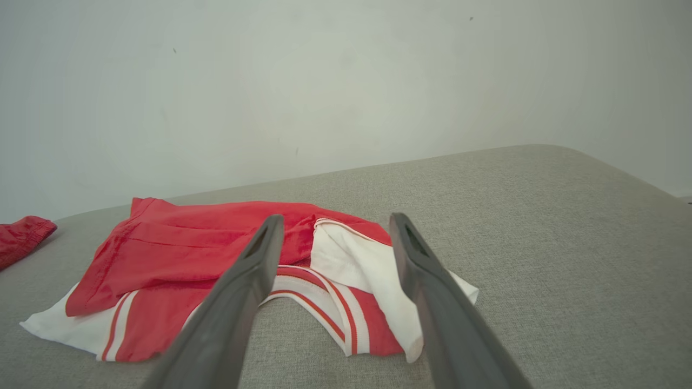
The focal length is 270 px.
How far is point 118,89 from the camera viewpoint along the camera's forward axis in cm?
55.7

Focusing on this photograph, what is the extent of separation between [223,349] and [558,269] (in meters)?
0.249

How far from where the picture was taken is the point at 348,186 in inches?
15.38

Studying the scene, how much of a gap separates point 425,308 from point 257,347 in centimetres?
16.7

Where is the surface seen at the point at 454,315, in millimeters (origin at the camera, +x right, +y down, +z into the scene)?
(29, 27, 70)

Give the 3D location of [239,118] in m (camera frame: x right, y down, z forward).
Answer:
(-0.237, -0.213, 0.583)

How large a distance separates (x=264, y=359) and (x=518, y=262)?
0.710ft

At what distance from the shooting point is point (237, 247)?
0.835 ft

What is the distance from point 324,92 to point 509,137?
0.422 m

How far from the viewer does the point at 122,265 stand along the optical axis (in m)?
0.273

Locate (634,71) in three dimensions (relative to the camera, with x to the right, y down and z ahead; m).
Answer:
(0.596, -0.297, 0.507)

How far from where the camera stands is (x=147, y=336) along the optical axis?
0.201m

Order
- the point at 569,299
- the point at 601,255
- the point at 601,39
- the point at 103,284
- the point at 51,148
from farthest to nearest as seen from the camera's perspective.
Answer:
the point at 51,148 → the point at 601,39 → the point at 103,284 → the point at 601,255 → the point at 569,299

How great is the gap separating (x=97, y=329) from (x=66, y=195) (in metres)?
0.734

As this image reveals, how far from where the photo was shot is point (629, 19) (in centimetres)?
46.5

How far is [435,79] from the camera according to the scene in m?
0.536

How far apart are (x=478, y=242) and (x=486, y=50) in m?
0.460

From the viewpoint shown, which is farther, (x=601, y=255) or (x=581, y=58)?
(x=581, y=58)

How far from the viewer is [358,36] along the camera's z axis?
19.84 inches

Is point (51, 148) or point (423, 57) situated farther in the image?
point (51, 148)

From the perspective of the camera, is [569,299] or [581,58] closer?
[569,299]

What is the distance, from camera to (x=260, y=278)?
83mm

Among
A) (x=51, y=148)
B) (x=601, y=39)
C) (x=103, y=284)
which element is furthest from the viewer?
(x=51, y=148)
